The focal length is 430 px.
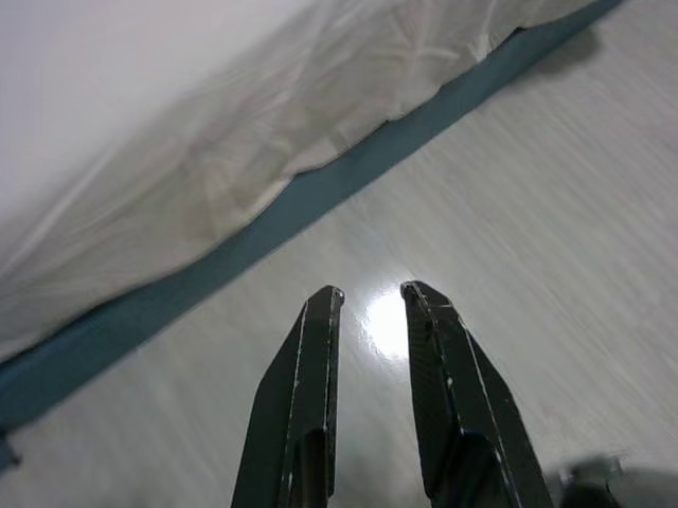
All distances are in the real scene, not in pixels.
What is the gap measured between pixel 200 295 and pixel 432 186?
1.584 ft

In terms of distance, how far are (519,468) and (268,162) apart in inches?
18.44

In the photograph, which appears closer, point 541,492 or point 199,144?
point 541,492

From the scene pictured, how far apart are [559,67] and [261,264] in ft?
2.777

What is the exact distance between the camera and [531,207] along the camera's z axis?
33.82 inches

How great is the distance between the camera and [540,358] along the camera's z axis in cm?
72.3

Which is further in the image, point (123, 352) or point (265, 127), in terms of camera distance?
point (123, 352)

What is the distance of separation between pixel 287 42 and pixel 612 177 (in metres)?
0.789

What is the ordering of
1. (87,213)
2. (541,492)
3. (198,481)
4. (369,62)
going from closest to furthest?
(541,492) < (87,213) < (369,62) < (198,481)

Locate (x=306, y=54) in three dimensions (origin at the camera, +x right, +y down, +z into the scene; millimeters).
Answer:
(-36, -198, 436)

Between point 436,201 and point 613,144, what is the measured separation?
1.445ft

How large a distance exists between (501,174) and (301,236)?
43.2 centimetres

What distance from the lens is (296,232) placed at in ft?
2.548

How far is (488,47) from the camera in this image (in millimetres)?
654

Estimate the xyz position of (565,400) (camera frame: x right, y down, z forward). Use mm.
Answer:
(360, 242, 696)

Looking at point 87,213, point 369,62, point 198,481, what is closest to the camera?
point 87,213

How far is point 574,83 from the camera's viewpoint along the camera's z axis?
1011 millimetres

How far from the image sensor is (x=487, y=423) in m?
0.068

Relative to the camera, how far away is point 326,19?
43.6 centimetres

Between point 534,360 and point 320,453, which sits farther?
point 534,360

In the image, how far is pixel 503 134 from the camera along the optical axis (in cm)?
93.3

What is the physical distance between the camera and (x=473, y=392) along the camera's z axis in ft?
0.238

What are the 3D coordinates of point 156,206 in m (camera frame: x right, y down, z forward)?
(-0.187, -0.044, 0.435)
